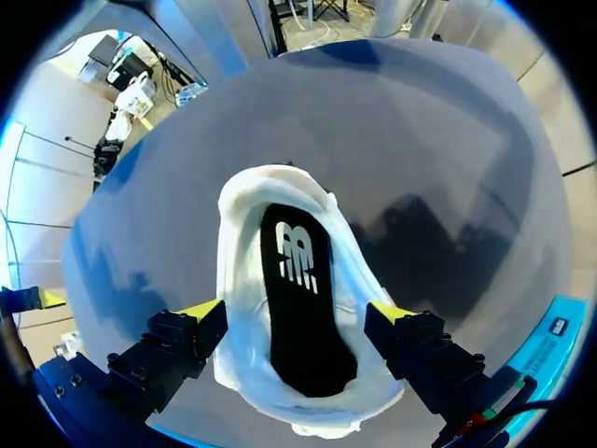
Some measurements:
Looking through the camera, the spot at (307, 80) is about 20.9 cm away.
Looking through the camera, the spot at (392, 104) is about 19.2 cm away.
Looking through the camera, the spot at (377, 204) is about 18.9 cm away.
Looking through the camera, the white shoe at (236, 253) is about 12.4 cm away.
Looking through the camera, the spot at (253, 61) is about 42.4 cm away.
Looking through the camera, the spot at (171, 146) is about 23.3 cm away.
